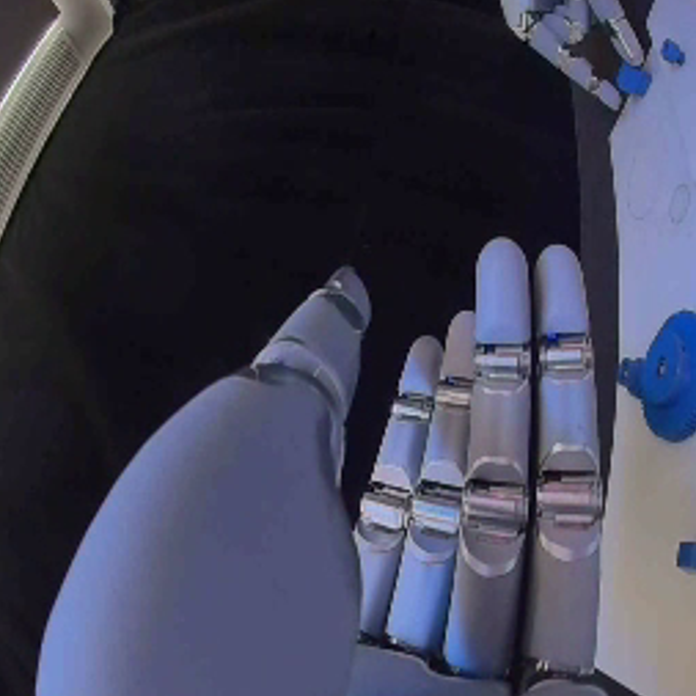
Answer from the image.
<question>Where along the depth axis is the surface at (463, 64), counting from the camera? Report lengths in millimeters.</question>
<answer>780 millimeters</answer>
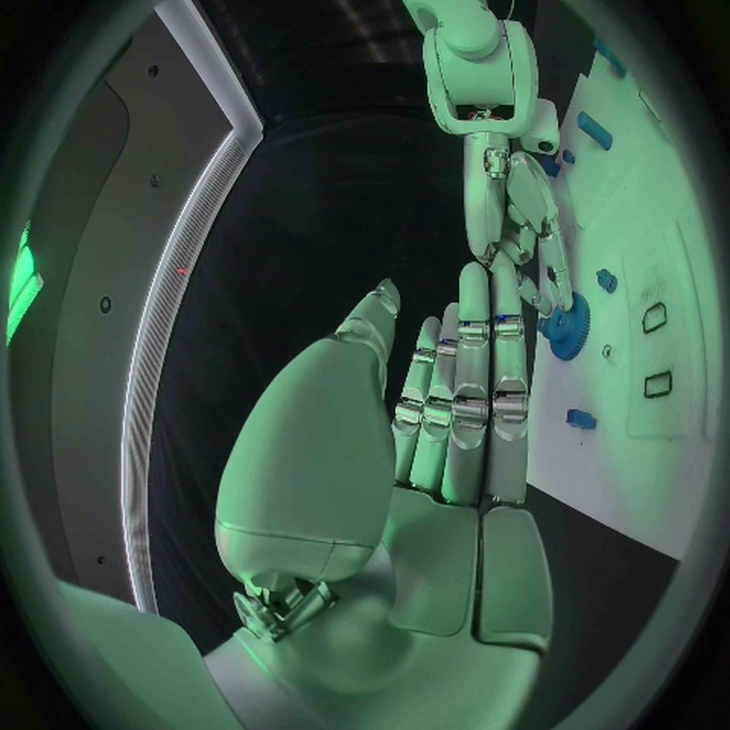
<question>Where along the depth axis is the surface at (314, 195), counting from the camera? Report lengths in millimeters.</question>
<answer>710 millimeters</answer>
